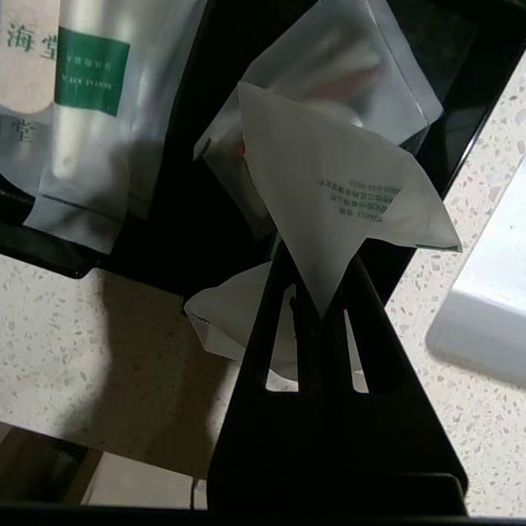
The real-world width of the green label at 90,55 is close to 0.024 m.
